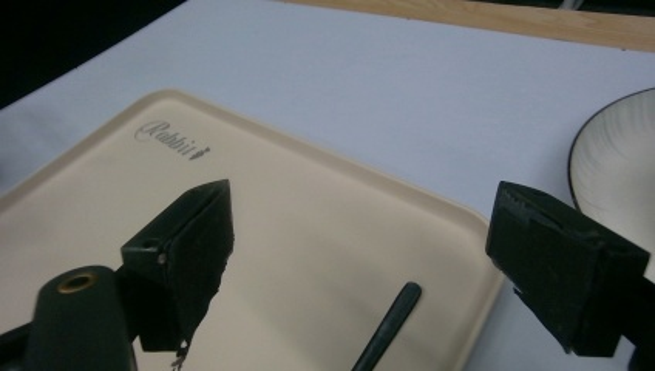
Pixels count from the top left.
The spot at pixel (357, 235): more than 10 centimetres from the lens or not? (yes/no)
Yes.
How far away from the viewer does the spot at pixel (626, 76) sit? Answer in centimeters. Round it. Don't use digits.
Twenty-six centimetres.
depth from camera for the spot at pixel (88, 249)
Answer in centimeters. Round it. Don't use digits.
Twenty-six centimetres.
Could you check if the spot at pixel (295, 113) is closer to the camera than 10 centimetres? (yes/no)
No.
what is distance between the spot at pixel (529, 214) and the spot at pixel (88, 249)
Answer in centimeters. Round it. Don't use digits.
Twenty-nine centimetres.
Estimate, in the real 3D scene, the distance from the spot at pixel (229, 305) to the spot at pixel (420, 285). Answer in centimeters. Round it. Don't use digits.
Eleven centimetres.
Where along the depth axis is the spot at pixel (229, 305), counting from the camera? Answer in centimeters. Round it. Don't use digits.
Twenty centimetres.
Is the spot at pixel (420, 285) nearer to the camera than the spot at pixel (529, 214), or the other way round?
The spot at pixel (529, 214).
